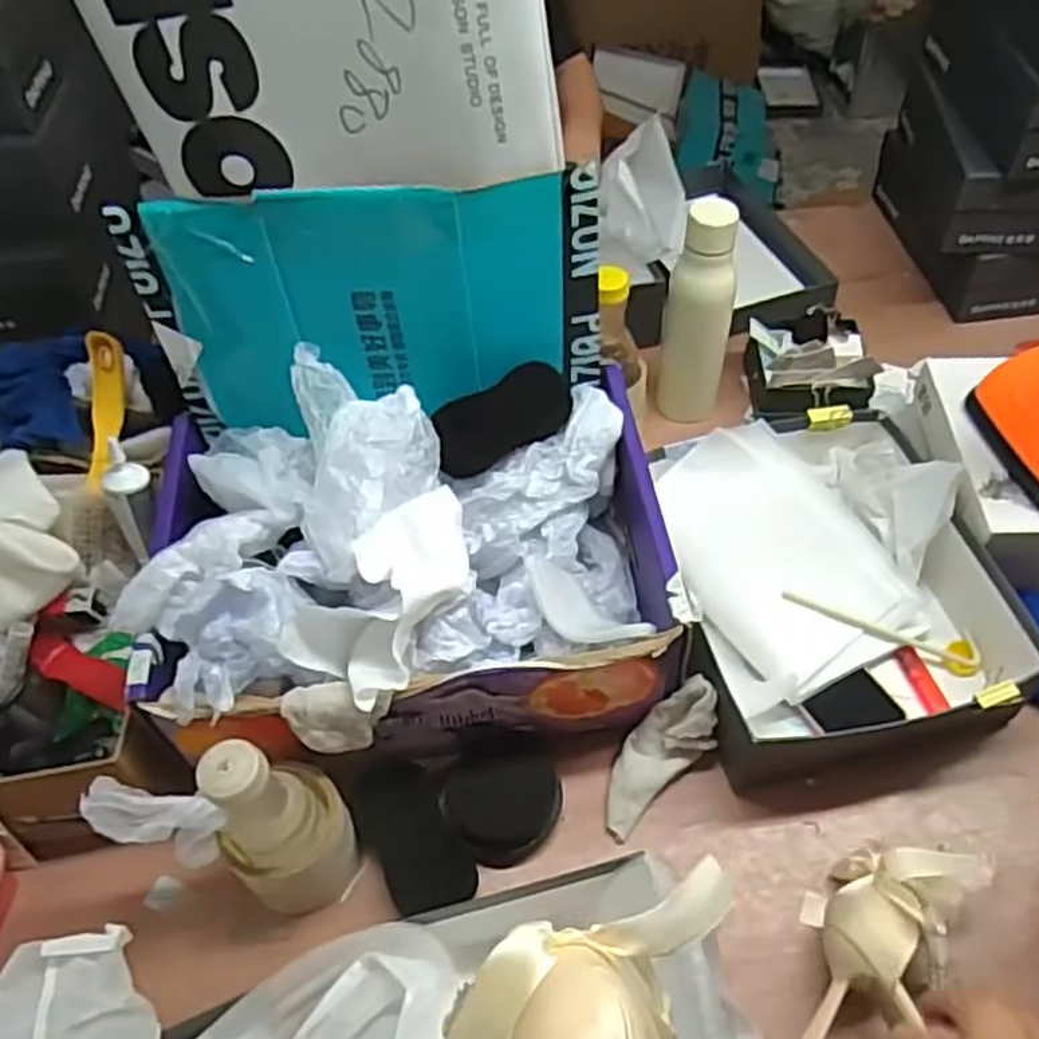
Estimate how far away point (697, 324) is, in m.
0.860
